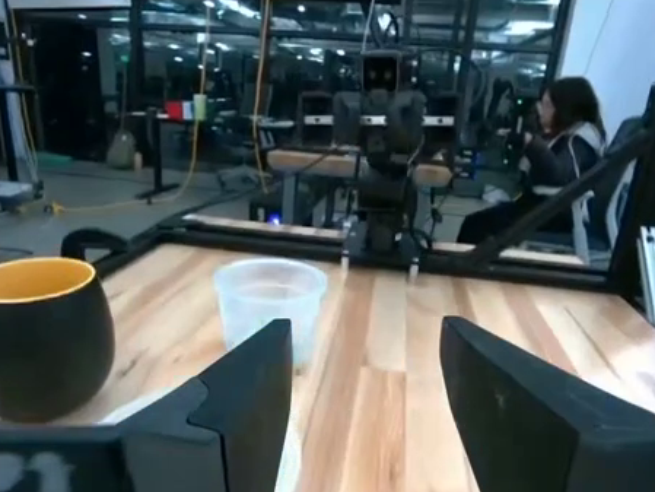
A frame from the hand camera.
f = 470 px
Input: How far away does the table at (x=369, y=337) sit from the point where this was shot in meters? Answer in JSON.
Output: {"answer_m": 0.527}
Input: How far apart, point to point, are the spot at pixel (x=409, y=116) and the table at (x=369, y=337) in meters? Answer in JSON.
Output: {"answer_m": 0.251}
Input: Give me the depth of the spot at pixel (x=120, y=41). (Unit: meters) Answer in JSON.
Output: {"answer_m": 4.510}
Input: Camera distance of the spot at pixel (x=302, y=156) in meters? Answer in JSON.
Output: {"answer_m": 2.021}
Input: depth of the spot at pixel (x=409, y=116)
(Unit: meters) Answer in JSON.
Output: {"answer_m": 0.529}
